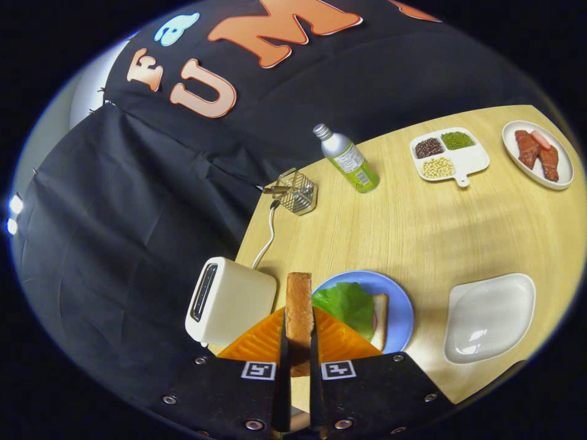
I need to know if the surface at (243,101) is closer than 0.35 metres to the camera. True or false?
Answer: False.
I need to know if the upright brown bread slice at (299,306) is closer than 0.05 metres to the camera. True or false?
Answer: False.
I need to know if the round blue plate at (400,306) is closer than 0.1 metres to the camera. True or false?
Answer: False.
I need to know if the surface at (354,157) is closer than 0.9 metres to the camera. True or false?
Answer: True.
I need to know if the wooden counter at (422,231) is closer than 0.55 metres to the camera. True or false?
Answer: True.
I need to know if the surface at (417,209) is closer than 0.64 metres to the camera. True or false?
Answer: True.
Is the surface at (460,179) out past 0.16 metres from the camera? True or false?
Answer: True.
